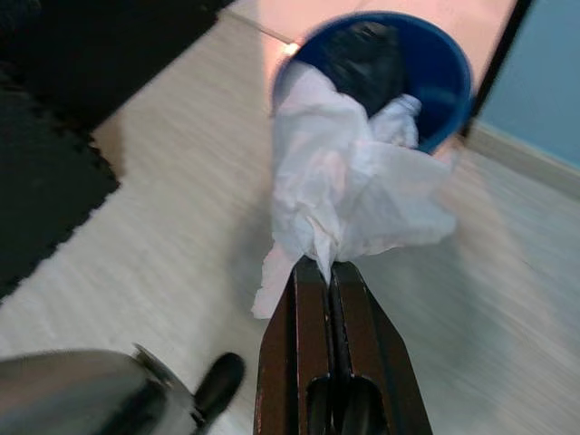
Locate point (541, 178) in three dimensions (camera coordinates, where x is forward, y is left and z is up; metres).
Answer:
(0.746, -0.512, 0.072)

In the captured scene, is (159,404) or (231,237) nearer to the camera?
(159,404)

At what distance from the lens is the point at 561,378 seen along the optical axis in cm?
61.1

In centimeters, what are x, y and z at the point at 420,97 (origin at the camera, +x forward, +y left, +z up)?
(68.8, -24.4, 21.8)

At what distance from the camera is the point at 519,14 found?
1.840 ft

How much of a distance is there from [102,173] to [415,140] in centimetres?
70.2

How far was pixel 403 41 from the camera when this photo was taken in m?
0.637

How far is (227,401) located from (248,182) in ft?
1.496

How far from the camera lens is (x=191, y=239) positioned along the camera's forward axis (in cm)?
81.6

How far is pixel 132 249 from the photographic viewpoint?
32.42 inches

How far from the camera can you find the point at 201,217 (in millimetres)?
836

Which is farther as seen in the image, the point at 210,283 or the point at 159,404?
the point at 210,283

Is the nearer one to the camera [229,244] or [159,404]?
[159,404]

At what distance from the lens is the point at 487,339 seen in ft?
2.109

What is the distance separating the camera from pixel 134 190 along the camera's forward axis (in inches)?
35.00

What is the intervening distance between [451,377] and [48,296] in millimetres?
836

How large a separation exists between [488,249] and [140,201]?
76.6 centimetres
